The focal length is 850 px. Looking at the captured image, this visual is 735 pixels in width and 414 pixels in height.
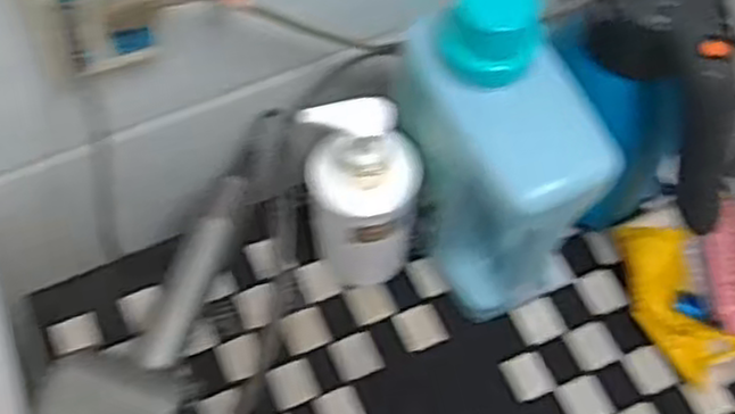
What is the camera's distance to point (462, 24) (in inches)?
20.22

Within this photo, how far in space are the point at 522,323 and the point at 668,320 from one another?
0.363 ft

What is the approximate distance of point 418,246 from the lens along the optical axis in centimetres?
71.9

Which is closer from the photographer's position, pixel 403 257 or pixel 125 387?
pixel 125 387

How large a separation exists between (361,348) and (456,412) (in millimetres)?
89

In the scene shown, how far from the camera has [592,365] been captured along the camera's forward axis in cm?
69.0

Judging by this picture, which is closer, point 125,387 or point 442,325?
point 125,387

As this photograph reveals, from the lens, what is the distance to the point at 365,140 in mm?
561

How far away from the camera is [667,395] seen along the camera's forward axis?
679mm

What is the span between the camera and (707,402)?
67.3 cm

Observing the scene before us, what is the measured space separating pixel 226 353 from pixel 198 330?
1.16 inches

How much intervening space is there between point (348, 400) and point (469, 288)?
12.9cm

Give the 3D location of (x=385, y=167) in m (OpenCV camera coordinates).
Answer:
(0.012, -0.027, 0.584)

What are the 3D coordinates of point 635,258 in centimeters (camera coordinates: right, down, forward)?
(21.2, 4.1, 69.0)

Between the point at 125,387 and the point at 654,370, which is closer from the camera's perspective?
the point at 125,387

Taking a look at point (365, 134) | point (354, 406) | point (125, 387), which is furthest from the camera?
point (354, 406)

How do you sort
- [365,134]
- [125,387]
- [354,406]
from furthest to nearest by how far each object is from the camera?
[354,406], [125,387], [365,134]

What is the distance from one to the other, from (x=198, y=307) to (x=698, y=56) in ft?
1.330

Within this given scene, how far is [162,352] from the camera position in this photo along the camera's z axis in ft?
2.081

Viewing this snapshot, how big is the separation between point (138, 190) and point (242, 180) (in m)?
0.135

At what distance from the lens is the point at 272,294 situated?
27.58 inches

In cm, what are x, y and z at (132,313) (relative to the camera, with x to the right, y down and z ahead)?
(-19.2, 8.7, 69.2)

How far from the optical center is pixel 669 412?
0.675 metres
